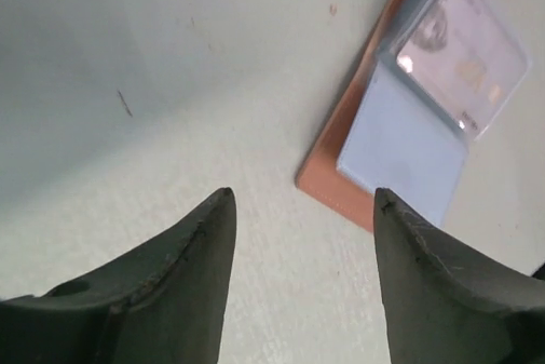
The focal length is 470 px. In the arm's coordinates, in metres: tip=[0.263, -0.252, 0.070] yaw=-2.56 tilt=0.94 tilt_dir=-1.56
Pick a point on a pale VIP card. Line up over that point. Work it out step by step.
Pale VIP card: pixel (463, 59)
Spot straight below the gripper: (221, 170)
Error right in the picture ≈ 0.132 m
Error up in the picture ≈ 0.048 m
Picture right, in the arm's axes = (cos(yaw), sin(yaw)) = (cos(-2.56), sin(-2.56)) = (-0.836, -0.549)
Picture up, in the arm's axes = (-sin(yaw), cos(yaw)) = (0.549, -0.836)
Move = error right * picture right + error up * picture up = 0.132 * (-0.836, -0.549) + 0.048 * (0.549, -0.836) = (-0.084, -0.113) m
Goal = tip + move = (0.263, -0.252) + (-0.084, -0.113) = (0.179, -0.365) m
Length of the move = sqrt((-0.084)^2 + (-0.113)^2) = 0.141 m
Lined up before the move (within 0.02 m)? 0.141 >= 0.02, so no
